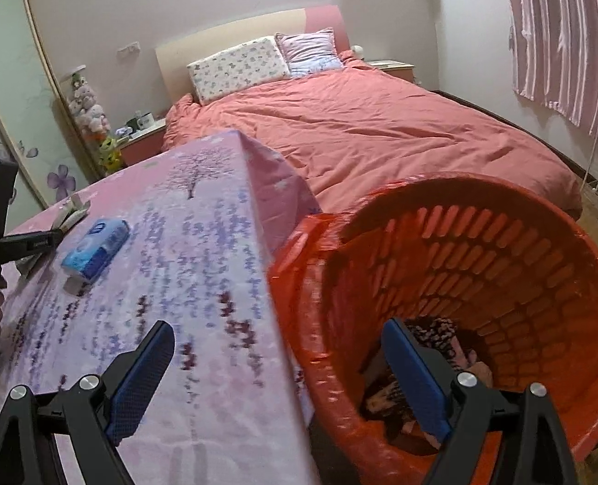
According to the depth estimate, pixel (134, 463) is 9.8 cm from the camera.
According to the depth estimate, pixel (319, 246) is 20.9 cm from the camera.
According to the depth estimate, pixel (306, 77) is 168.0 cm from the camera.
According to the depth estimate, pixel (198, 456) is 10.4 cm from the camera.
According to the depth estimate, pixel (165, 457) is 10.3 cm from the camera.
